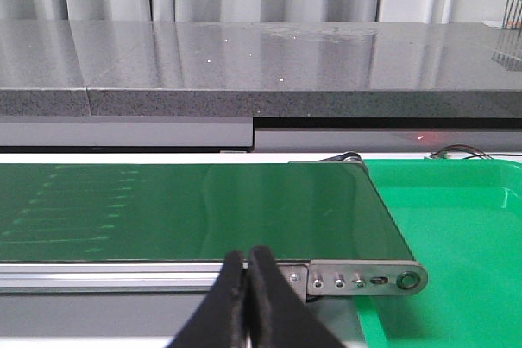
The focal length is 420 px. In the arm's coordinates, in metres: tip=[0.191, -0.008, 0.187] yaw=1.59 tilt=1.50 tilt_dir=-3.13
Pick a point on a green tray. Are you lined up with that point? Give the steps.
Green tray: at (453, 255)
Spot straight below the gripper: below the picture
Error right in the picture ≈ 0.198 m
Error up in the picture ≈ 0.240 m
Picture right, in the arm's axes = (cos(yaw), sin(yaw)) = (cos(1.59), sin(1.59)) = (-0.019, 1.000)
Picture up, in the arm's axes = (-sin(yaw), cos(yaw)) = (-1.000, -0.019)
Move = error right × picture right + error up × picture up = 0.198 × (-0.019, 1.000) + 0.240 × (-1.000, -0.019) = (-0.244, 0.193) m
Target = tip + move = (0.191, -0.008) + (-0.244, 0.193) = (-0.053, 0.185) m
Length of the move = √((-0.244)² + 0.193²) = 0.311 m
Lined up (within 0.02 m)? 0.311 ≥ 0.02, so no
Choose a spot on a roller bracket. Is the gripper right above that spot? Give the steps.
Roller bracket: at (367, 281)
Spot straight below the gripper: below the picture
Error right in the picture ≈ 0.084 m
Error up in the picture ≈ 0.139 m
Picture right, in the arm's axes = (cos(yaw), sin(yaw)) = (cos(1.59), sin(1.59)) = (-0.019, 1.000)
Picture up, in the arm's axes = (-sin(yaw), cos(yaw)) = (-1.000, -0.019)
Move = error right × picture right + error up × picture up = 0.084 × (-0.019, 1.000) + 0.139 × (-1.000, -0.019) = (-0.141, 0.081) m
Target = tip + move = (0.191, -0.008) + (-0.141, 0.081) = (0.050, 0.073) m
Length of the move = √((-0.141)² + 0.081²) = 0.163 m
Lined up (within 0.02 m)? 0.163 ≥ 0.02, so no
